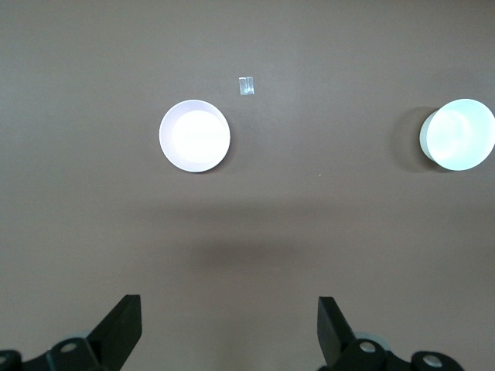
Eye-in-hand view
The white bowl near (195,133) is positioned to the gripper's left.
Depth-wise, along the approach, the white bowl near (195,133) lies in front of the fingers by 39 cm.
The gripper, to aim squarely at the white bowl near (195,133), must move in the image up.
